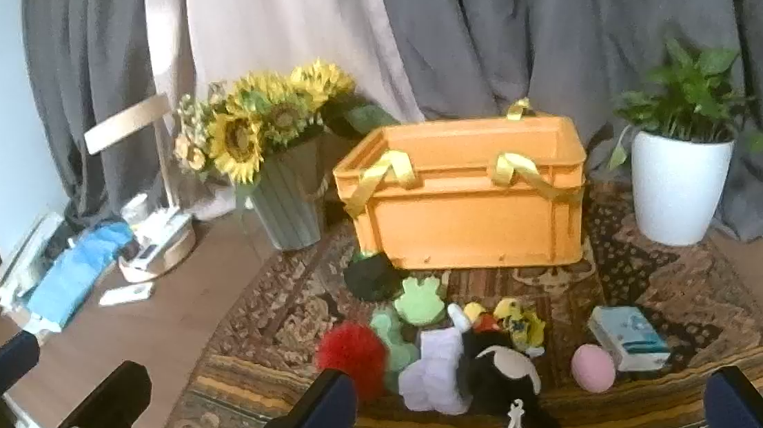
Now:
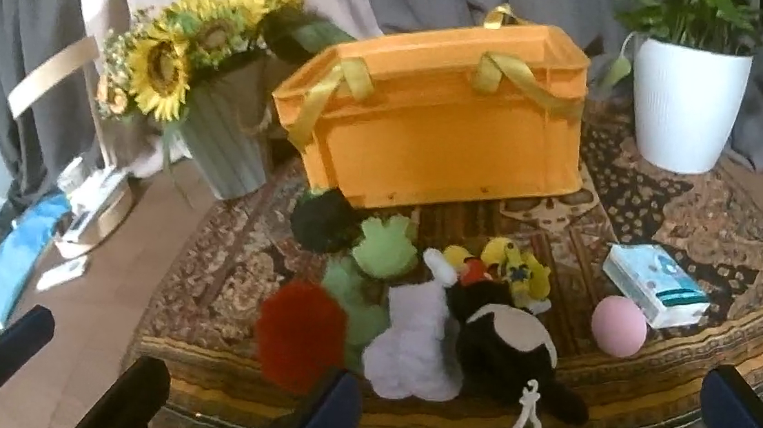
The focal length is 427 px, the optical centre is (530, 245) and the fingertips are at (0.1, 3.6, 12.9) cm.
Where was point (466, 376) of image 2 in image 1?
[474, 398]
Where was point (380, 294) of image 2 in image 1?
[414, 336]
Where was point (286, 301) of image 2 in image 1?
[339, 336]
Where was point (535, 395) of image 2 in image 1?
[520, 411]
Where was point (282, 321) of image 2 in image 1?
[335, 351]
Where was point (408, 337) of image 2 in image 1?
[432, 367]
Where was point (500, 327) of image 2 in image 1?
[498, 361]
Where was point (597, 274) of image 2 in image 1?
[585, 329]
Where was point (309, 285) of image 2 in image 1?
[357, 326]
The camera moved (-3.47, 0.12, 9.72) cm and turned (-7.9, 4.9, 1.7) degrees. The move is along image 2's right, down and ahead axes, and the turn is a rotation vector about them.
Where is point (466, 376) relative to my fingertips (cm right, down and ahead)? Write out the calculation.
Same point in image 1: (474, 398)
Lens distortion: too large to triangulate
Estimated depth ≈ 23.4 cm
Right of the camera ≈ -3.7 cm
Down from the camera ≈ 7.5 cm
Offset = (right, down, depth) - fingertips = (-3.7, 7.5, 23.4) - (0.1, 3.6, 12.9) = (-3.8, 3.9, 10.5) cm
Between the fingers? no
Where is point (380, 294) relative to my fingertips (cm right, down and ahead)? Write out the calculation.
Same point in image 1: (414, 336)
Lens distortion: too large to triangulate
Estimated depth ≈ 33.1 cm
Right of the camera ≈ -12.3 cm
Down from the camera ≈ 4.0 cm
Offset = (right, down, depth) - fingertips = (-12.3, 4.0, 33.1) - (0.1, 3.6, 12.9) = (-12.4, 0.4, 20.2) cm
Between the fingers? no
